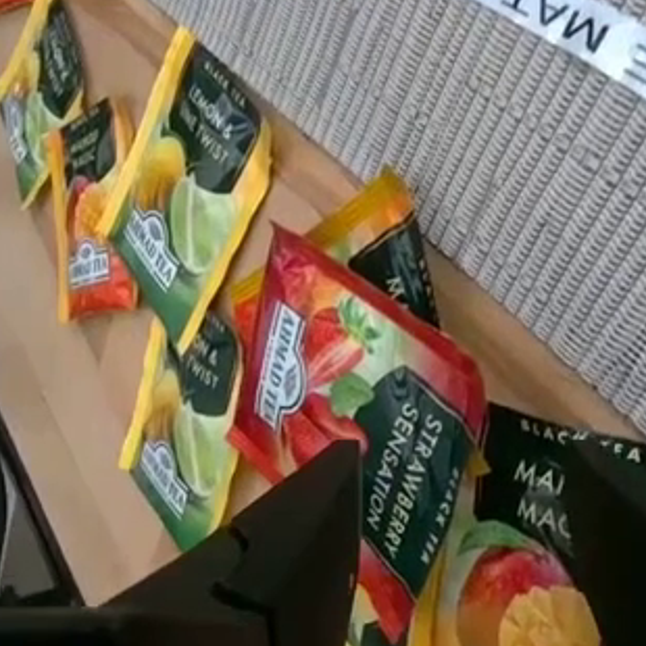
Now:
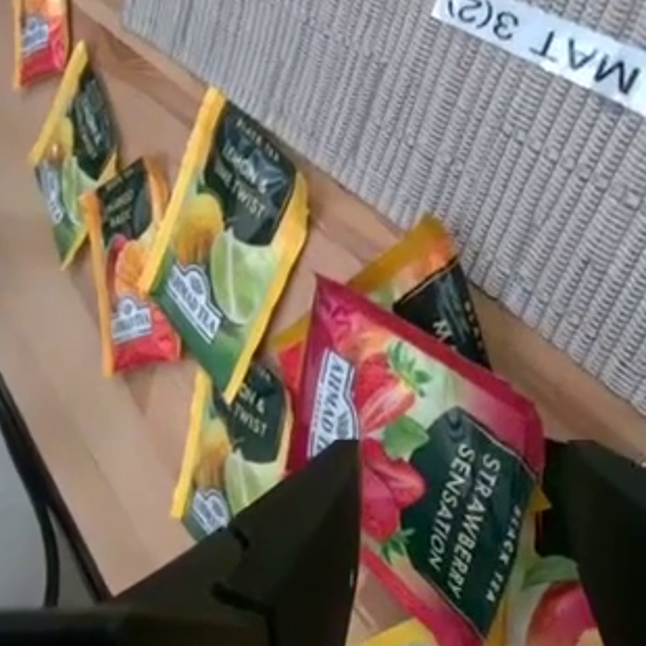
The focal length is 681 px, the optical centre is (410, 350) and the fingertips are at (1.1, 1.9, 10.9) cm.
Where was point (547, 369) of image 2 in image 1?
[495, 332]
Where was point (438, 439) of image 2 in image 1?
[383, 397]
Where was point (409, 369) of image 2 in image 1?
[359, 325]
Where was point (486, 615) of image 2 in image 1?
[419, 576]
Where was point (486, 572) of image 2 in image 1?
[422, 533]
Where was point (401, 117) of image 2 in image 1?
[369, 67]
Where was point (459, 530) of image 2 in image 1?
[398, 490]
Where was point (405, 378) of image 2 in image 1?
[354, 334]
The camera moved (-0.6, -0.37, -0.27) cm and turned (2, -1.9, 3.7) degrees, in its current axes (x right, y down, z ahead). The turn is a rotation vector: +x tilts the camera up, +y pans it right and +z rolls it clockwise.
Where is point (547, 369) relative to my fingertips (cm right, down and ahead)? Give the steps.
In image 1: (495, 332)
Lens distortion: small
Without the rotation = (495, 332) rotated by (-2, 1.9, -3.7) degrees = (517, 350)
Disparity in x = 517 - 547 = -30 px
Pixels from centre = 517 - 410 = 107 px
Depth = (focal length × move right - pixels from centre × move ahead) / disparity = (681 × (-0.6) - 107 × (-0.27)) / (-30) = (-408.6 - (-28.89)) / (-30) = -379.71 / (-30) = 12.7 cm
Right of the camera = (x - centre x) × depth / focal length = (547 - 410) × 12.7 / 681 = 2.6 cm
Down from the camera = (y - centre y) × depth / focal length = (369 - 350) × 12.7 / 681 = 0.4 cm
From the fingertips = (right, down, depth) - fingertips = (2.6, 0.4, 12.7) - (1.1, 1.9, 10.9) = (1.5, -1.5, 1.8) cm
Between the fingers? no
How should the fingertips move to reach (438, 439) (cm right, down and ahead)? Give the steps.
In image 1: (383, 397)
Lens distortion: small
Without the rotation = (383, 397) rotated by (-2, 1.9, -3.7) degrees = (409, 422)
Disparity in x = 409 - 438 = -29 px
Pixels from centre = 409 - 410 = -1 px
Depth = (focal length × move right - pixels from centre × move ahead) / disparity = (681 × (-0.6) - (-1) × (-0.27)) / (-29) = (-408.6 - 0.27) / (-29) = -408.87 / (-29) = 14.1 cm
Right of the camera = (x - centre x) × depth / focal length = (438 - 410) × 14.1 / 681 = 0.6 cm
Down from the camera = (y - centre y) × depth / focal length = (439 - 350) × 14.1 / 681 = 1.8 cm
From the fingertips = (right, down, depth) - fingertips = (0.6, 1.8, 14.1) - (1.1, 1.9, 10.9) = (-0.5, -0.1, 3.2) cm
Between the fingers? no
